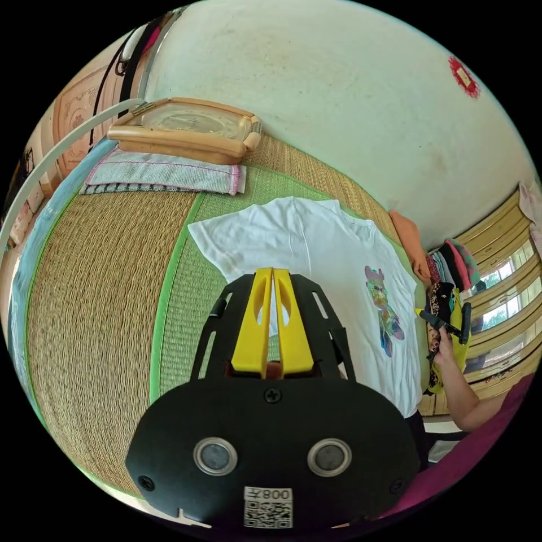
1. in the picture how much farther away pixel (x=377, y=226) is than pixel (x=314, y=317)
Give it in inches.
20.5 inches.
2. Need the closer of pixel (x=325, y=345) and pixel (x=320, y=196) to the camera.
Pixel (x=325, y=345).
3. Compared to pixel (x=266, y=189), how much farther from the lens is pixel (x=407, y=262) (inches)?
12.3 inches.
